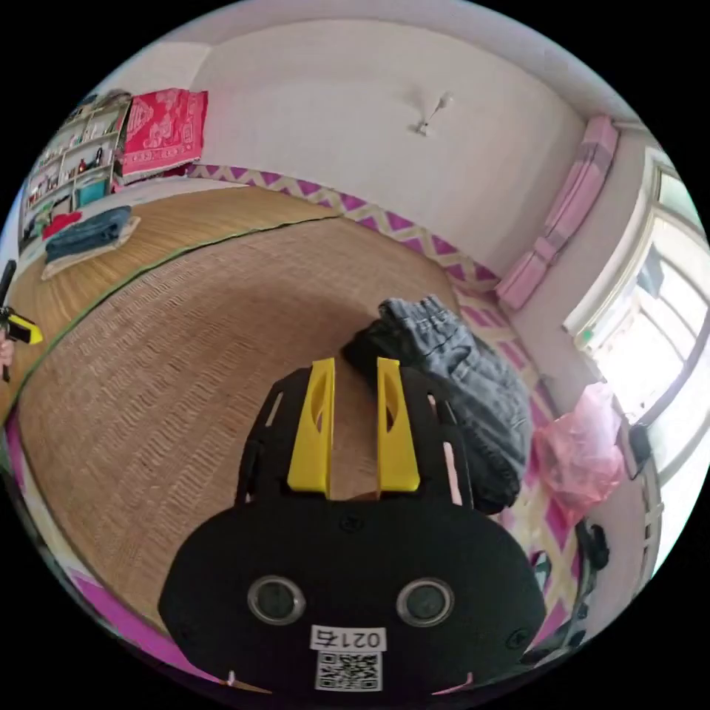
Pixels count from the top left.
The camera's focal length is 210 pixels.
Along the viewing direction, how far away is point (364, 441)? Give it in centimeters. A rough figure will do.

32 centimeters.

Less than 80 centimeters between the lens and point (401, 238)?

No.

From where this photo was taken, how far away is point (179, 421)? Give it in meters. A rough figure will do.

0.22 meters.

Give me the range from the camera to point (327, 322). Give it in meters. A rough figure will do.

0.48 meters.

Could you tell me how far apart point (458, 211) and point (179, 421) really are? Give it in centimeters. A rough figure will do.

186 centimeters.

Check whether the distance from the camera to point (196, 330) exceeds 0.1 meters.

Yes.

